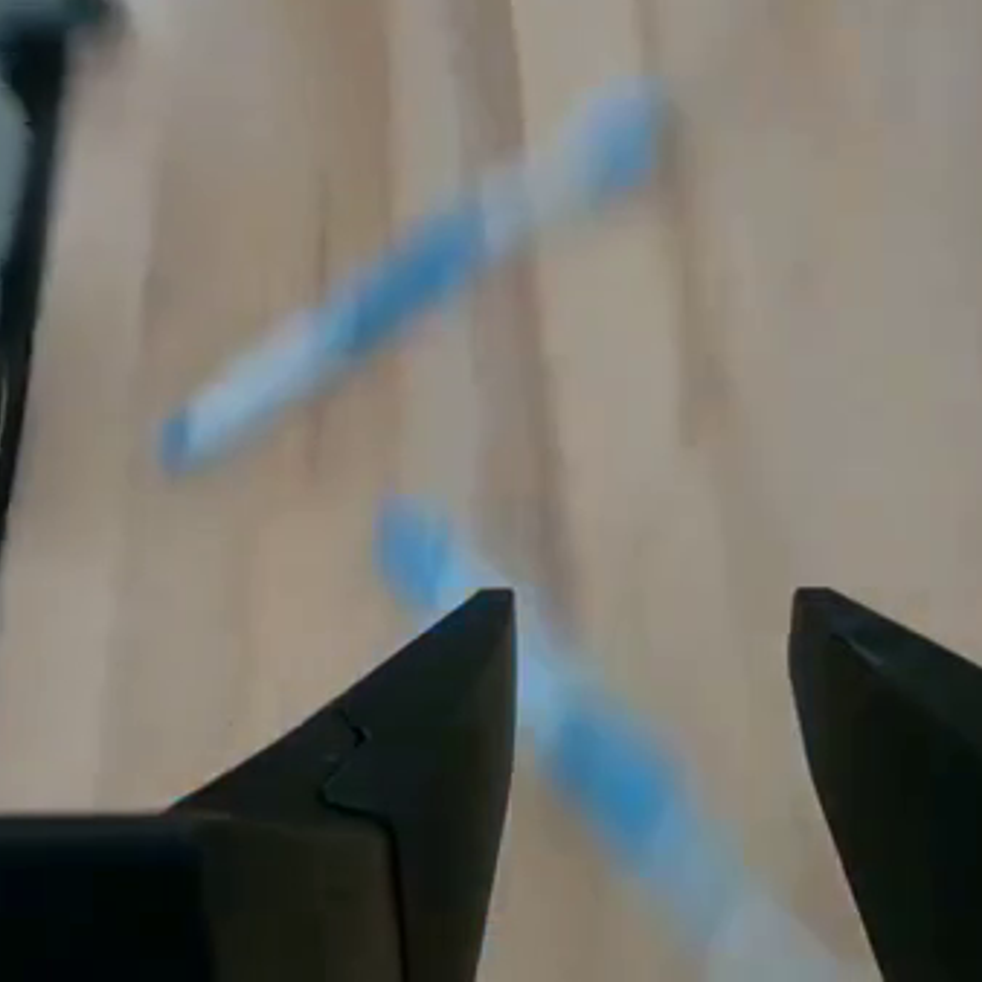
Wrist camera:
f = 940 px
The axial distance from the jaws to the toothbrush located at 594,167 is 21.1 centimetres.
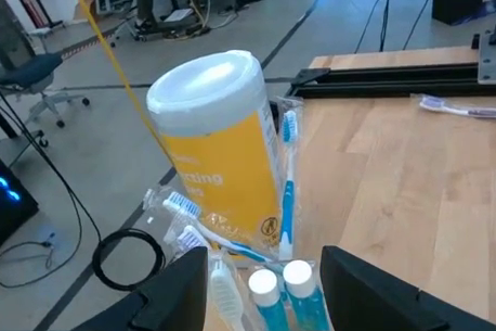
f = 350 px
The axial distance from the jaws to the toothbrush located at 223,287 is 5.3 centimetres.
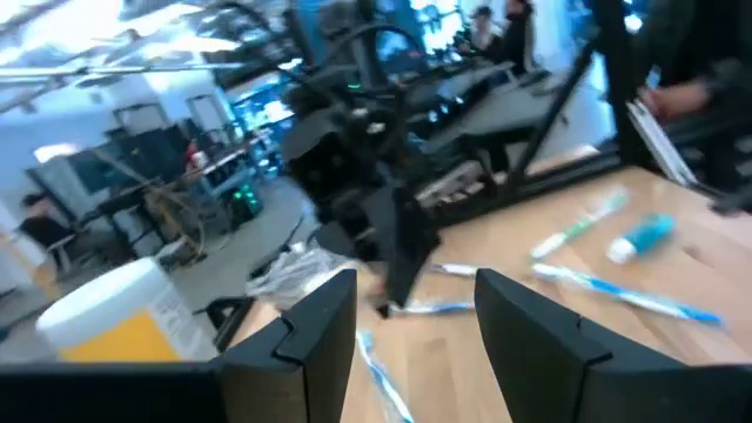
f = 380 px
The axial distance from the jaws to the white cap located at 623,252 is 29.8 centimetres.
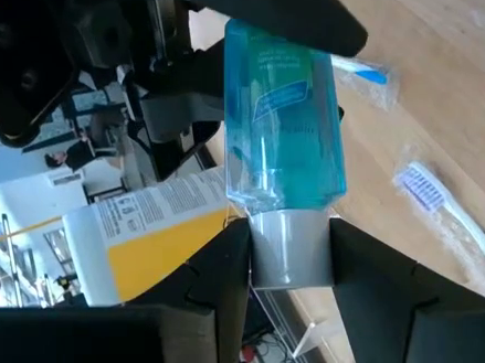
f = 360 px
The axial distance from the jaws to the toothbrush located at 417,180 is 10.0 centimetres.
